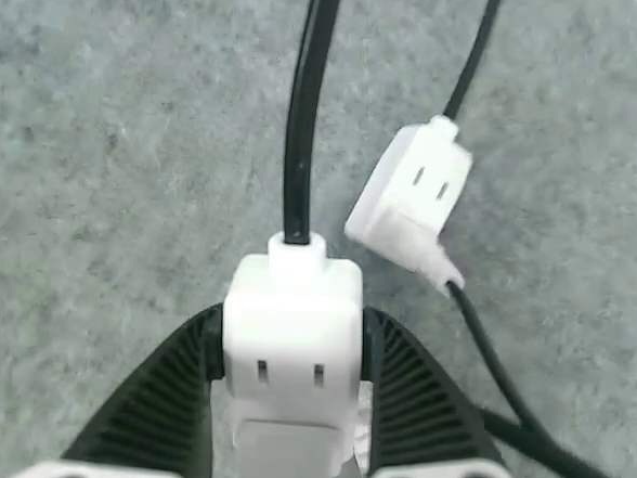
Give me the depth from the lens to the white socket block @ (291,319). about 11.3 cm
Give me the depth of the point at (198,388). about 9.8 cm
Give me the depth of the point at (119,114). about 17.9 cm
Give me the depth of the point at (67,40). about 17.4 cm
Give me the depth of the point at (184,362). about 10.4 cm
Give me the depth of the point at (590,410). about 23.4 cm
